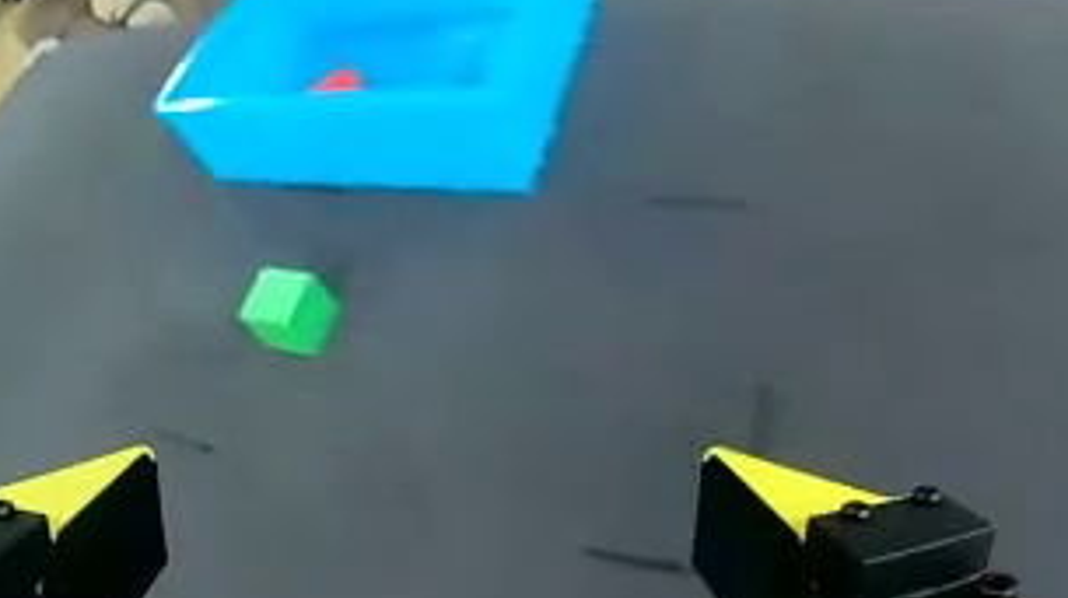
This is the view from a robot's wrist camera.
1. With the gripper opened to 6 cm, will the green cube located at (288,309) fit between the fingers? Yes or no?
yes
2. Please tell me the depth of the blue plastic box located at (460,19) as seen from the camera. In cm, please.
48.3 cm
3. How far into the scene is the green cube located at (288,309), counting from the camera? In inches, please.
13.2 in
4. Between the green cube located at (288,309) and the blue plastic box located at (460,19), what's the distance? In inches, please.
9.5 in
